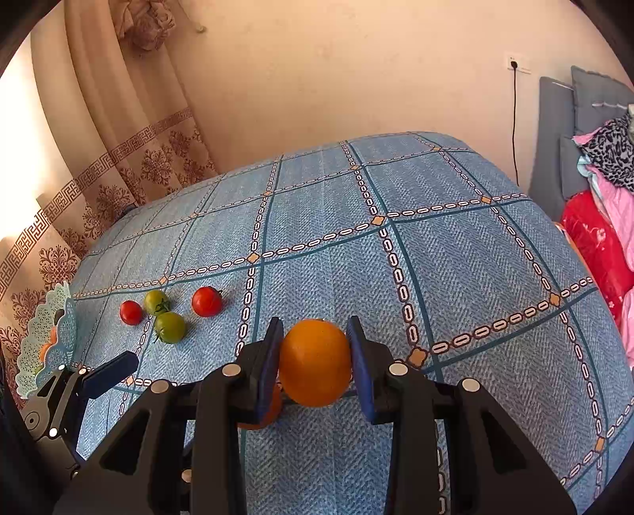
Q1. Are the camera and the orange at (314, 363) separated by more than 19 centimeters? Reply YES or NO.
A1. NO

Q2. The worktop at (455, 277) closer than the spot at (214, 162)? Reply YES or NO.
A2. YES

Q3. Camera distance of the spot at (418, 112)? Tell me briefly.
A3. Its depth is about 84.3 centimeters.

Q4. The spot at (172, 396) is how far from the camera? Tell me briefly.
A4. Maybe 6.3 centimeters.

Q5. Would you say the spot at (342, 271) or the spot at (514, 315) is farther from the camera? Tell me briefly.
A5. The spot at (342, 271) is the farther one.

